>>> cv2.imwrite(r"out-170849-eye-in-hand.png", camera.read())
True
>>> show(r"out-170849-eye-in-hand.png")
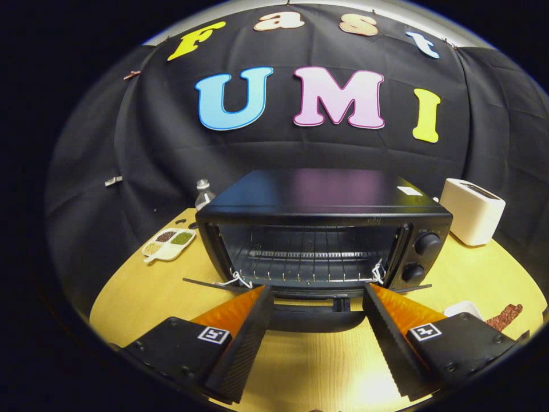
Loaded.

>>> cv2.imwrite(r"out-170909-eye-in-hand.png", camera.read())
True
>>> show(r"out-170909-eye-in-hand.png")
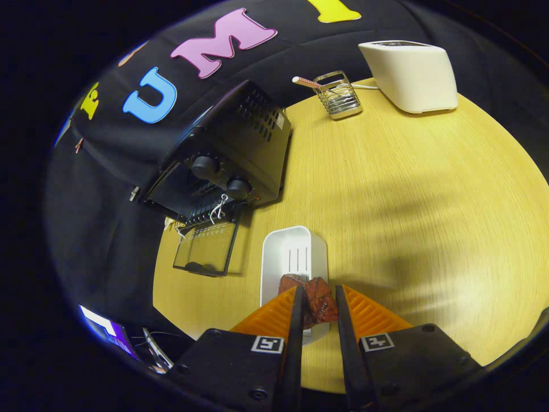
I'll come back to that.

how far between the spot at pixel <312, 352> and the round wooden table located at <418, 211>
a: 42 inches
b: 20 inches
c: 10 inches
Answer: c
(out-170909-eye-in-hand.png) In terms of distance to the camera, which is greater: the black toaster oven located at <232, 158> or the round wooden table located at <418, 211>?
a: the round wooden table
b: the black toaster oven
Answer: b
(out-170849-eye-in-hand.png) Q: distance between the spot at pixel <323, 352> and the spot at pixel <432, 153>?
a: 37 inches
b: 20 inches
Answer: a
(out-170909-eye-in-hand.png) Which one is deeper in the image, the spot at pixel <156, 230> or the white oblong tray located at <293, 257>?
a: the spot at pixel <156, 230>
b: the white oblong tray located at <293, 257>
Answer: a
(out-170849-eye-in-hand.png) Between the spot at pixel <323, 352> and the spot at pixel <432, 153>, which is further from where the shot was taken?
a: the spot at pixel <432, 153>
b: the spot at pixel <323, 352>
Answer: a
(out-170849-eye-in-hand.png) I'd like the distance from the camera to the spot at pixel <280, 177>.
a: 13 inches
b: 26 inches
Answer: a
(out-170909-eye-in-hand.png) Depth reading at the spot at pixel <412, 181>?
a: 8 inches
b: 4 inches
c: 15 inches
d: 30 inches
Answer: a
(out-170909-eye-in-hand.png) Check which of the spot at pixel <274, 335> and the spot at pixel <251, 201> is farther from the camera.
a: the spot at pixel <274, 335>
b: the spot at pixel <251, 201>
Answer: b
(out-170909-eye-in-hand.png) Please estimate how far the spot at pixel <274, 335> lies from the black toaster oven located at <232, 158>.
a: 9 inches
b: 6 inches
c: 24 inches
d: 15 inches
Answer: a
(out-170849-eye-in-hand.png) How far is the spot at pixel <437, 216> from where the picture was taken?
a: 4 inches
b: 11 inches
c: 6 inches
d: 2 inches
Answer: c
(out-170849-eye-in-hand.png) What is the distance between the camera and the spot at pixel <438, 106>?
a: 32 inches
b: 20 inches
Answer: b
